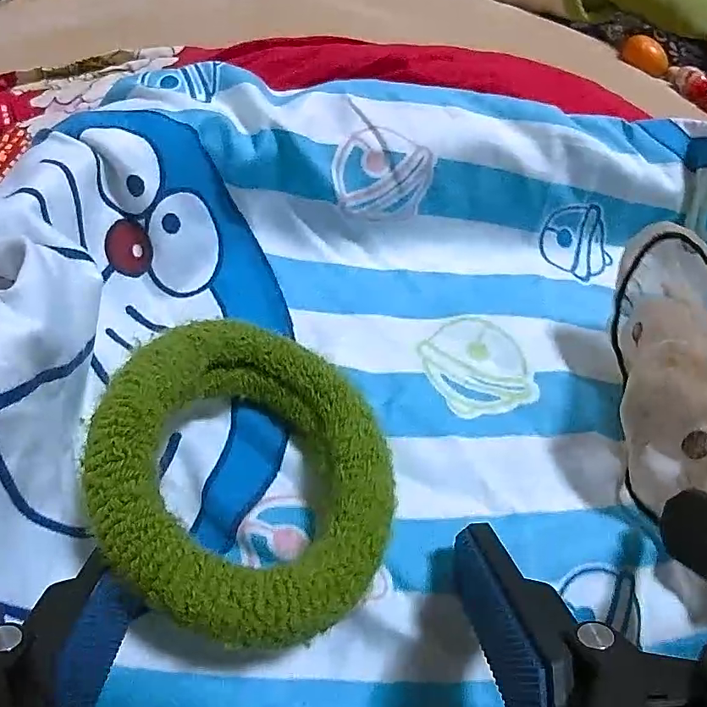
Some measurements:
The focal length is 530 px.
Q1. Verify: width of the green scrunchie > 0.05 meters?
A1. Yes.

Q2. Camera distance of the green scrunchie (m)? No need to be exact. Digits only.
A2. 0.10

